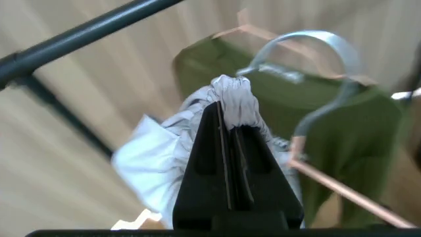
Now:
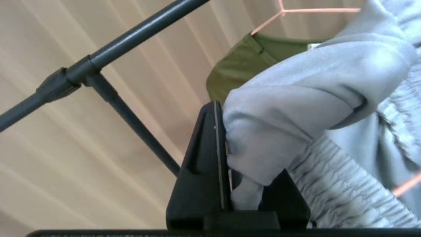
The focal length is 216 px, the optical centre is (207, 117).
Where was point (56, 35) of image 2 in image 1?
out of view
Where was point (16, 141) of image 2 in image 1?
out of view
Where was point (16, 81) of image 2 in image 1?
out of view
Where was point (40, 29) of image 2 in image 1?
out of view
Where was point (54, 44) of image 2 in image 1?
out of view
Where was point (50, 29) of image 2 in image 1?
out of view
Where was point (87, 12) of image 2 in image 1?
out of view
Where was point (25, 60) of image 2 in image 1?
out of view
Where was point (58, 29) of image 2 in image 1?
out of view
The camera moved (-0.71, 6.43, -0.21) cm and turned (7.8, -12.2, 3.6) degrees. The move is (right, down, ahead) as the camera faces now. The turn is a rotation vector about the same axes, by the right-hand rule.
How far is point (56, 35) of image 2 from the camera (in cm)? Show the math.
In image 1: out of view, so can't triangulate
Depth by eye ≈ 55.2 cm
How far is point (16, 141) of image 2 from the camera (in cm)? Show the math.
In image 1: out of view, so can't triangulate
Depth by eye ≈ 66.2 cm
